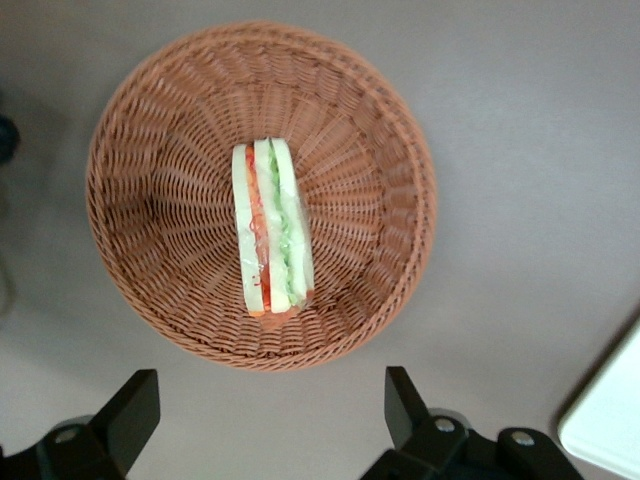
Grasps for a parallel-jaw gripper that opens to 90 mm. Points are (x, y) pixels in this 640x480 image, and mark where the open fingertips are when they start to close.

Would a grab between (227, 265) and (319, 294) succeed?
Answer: Yes

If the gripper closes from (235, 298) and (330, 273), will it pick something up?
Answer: Yes

